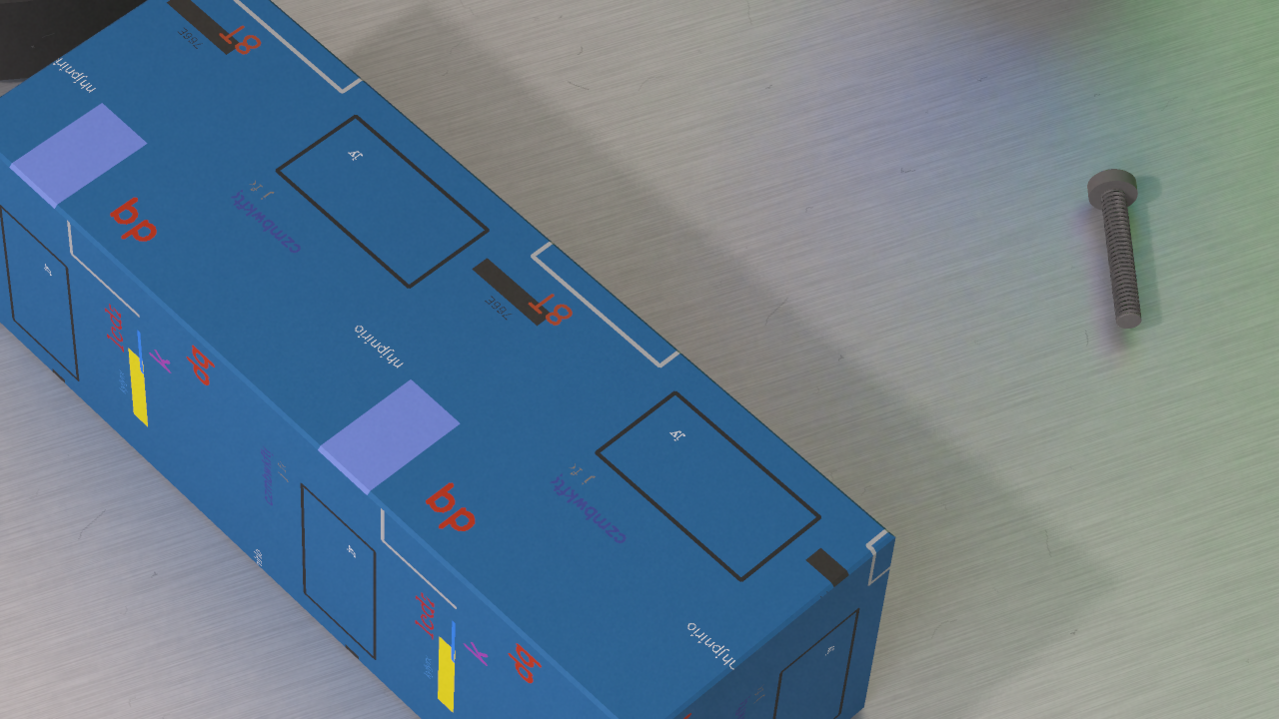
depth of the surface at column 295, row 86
88.1 centimetres
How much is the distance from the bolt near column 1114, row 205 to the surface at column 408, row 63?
16.9 centimetres
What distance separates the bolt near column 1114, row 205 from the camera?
94.9 centimetres
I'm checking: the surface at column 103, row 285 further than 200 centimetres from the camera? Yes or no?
no
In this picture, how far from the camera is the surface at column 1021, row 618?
89.1 centimetres
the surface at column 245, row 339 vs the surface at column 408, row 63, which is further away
the surface at column 408, row 63
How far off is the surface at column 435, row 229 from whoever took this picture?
86.0 centimetres
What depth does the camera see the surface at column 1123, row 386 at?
92.9 centimetres
